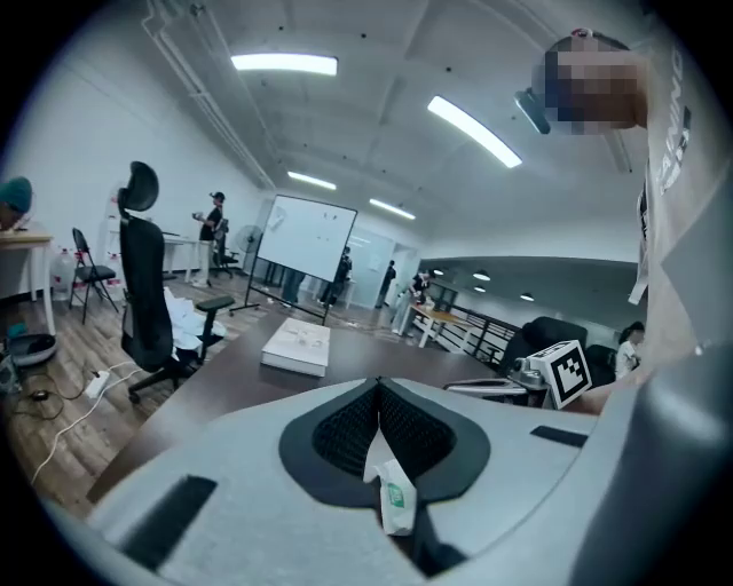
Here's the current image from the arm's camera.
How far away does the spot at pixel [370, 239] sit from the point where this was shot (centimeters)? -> 516.4
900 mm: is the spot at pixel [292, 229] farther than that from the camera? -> yes
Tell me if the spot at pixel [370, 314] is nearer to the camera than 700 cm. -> yes
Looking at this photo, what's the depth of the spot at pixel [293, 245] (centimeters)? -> 200.6
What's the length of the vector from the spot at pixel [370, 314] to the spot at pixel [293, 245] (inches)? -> 122.8
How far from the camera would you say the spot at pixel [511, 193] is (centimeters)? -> 246.6
